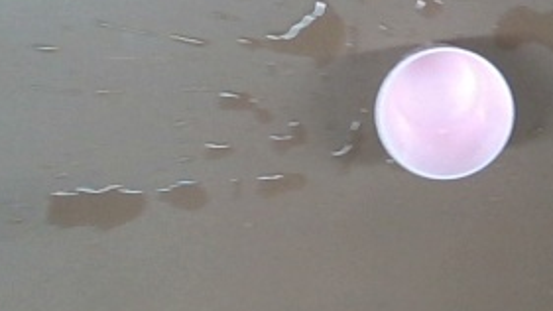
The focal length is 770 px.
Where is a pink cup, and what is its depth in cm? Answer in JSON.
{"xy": [445, 101], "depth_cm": 48.5}
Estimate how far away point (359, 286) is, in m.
0.559
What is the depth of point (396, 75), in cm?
47.9
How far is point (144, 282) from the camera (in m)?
0.559
